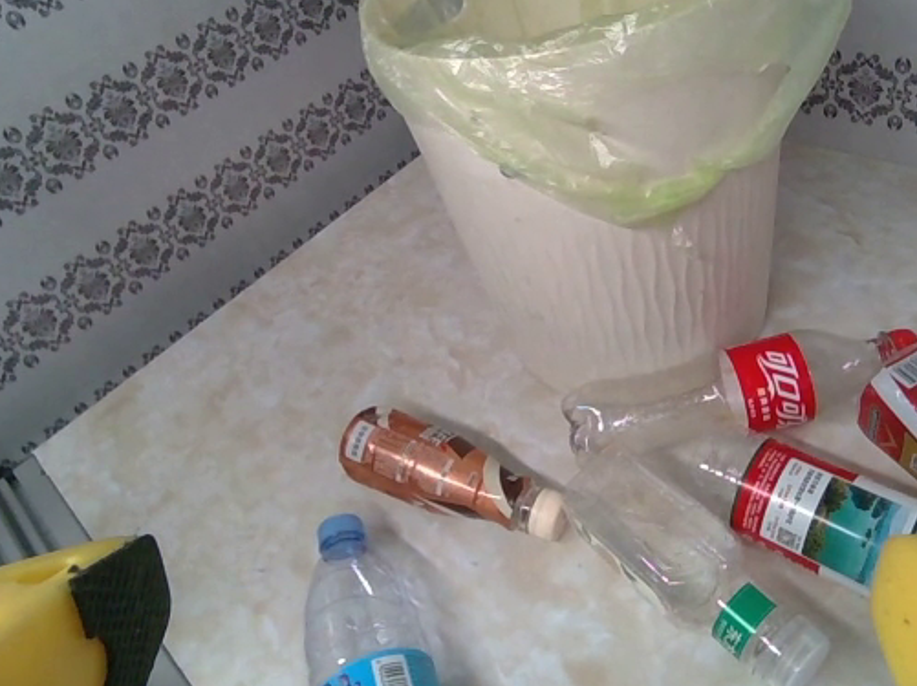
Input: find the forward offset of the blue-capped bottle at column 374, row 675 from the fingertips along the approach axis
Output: About 186 millimeters along the axis.
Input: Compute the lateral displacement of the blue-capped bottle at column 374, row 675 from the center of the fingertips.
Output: It comes to 74 millimeters left.
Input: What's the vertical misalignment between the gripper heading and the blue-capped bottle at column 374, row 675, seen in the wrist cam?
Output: Target offset 271 millimeters down.
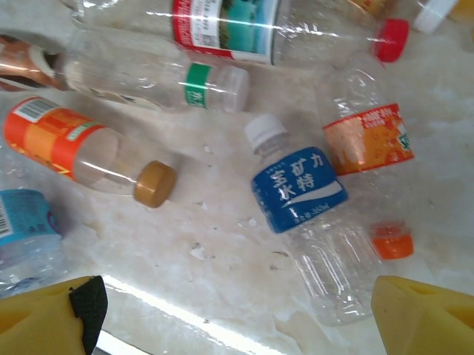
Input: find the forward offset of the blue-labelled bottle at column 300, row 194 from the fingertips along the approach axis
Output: About 105 millimeters along the axis.
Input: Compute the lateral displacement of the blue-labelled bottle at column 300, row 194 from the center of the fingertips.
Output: It comes to 43 millimeters right.
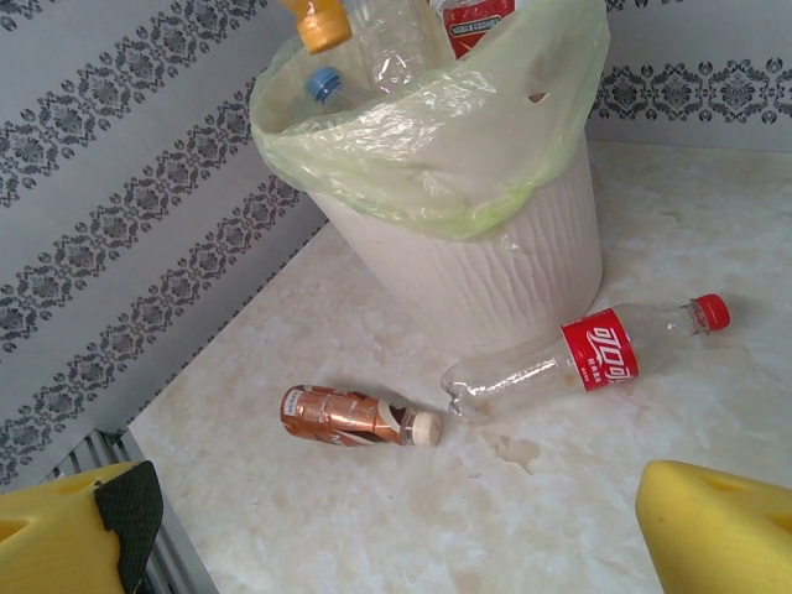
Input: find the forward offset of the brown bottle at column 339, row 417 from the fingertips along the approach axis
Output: About 313 millimeters along the axis.
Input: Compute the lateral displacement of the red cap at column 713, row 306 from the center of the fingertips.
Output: It comes to 256 millimeters right.
